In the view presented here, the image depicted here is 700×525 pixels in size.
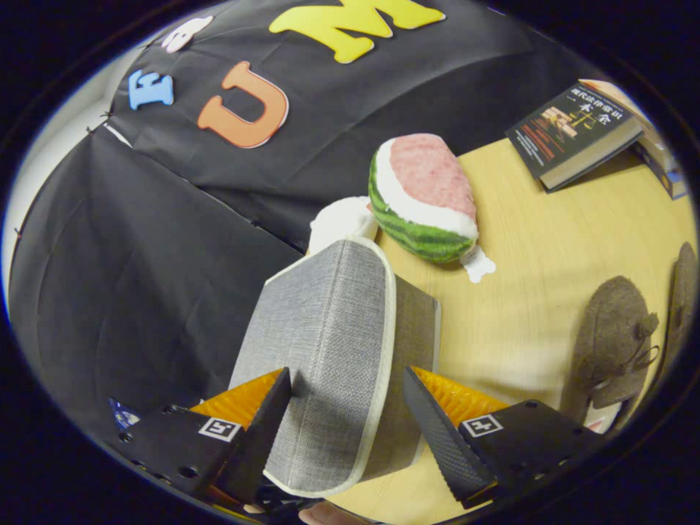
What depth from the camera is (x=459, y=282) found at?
293 mm

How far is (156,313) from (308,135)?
3.068ft

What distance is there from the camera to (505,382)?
0.173m

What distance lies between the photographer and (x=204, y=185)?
804 millimetres

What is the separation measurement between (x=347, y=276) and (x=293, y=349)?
0.074m

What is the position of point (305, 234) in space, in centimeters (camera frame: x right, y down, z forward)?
(-18.3, -13.4, 96.0)

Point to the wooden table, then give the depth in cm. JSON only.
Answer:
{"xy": [535, 248], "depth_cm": 23.0}

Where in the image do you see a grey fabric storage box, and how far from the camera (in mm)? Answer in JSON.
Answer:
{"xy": [331, 343], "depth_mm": 142}

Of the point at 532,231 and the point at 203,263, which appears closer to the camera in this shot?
the point at 532,231

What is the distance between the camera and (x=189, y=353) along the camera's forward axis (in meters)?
0.741

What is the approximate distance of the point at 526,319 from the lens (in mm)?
198

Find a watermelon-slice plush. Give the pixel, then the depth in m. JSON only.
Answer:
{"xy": [426, 197], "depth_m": 0.261}

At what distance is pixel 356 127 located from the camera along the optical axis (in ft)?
1.763

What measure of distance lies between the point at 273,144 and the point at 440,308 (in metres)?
0.698

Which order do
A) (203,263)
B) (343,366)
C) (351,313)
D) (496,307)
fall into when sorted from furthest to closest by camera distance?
(203,263), (496,307), (351,313), (343,366)

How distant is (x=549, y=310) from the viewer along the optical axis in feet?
0.591

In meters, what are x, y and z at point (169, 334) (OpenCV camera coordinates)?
(-0.743, 0.331, 0.704)

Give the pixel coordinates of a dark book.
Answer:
(572, 131)

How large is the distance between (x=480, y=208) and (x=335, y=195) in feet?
1.716

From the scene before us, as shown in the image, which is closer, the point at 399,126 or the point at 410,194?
the point at 410,194

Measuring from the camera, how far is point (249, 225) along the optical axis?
0.925 meters
